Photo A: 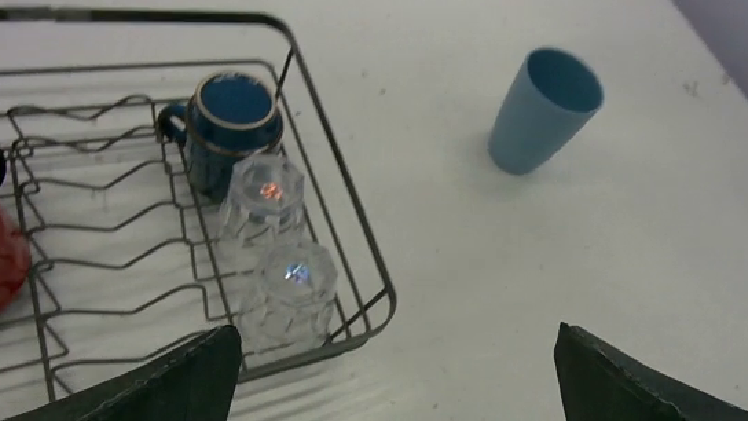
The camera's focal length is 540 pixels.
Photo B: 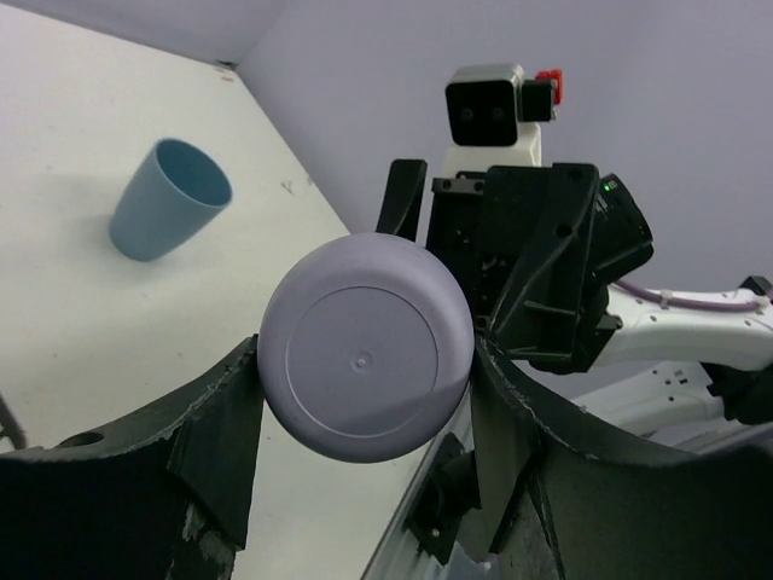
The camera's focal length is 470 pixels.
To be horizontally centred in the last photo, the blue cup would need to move right.
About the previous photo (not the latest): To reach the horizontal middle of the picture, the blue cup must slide left.
